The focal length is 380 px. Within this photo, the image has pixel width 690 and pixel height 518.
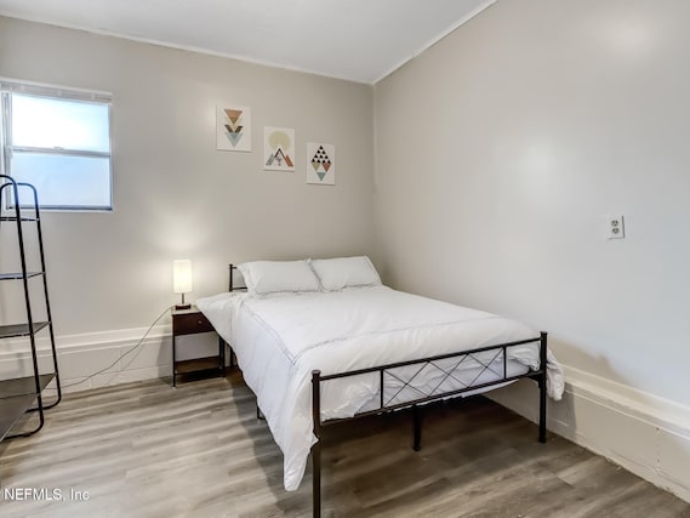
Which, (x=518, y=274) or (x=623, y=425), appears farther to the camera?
(x=518, y=274)

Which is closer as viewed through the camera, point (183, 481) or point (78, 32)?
point (183, 481)

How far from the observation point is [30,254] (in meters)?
2.77

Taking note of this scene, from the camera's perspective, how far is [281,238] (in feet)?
11.8

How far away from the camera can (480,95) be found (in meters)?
2.70

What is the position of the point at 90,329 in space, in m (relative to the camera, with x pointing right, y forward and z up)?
(-1.97, 2.95, -0.54)

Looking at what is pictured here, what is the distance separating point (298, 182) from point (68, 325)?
86.6 inches

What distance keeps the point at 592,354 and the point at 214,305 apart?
2473 millimetres

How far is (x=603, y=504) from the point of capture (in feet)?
5.42

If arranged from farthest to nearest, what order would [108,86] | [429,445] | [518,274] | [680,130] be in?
1. [108,86]
2. [518,274]
3. [429,445]
4. [680,130]

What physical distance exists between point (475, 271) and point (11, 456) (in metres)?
2.99

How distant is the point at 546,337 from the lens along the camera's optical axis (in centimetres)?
205

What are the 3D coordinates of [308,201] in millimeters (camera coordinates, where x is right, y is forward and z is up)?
(-352, 3709, 552)

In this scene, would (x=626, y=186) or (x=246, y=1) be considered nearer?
(x=626, y=186)

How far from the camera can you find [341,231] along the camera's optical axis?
3877mm

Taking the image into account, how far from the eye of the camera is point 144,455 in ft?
6.60

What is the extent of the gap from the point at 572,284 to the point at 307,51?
272cm

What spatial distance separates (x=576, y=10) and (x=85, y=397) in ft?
13.0

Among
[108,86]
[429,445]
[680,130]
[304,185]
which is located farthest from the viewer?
[304,185]

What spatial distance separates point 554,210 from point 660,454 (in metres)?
1.29

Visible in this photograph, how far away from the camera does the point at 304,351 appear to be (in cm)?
168

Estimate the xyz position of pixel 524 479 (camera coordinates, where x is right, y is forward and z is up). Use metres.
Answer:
(0.85, 1.81, -1.04)

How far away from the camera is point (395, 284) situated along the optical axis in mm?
3793
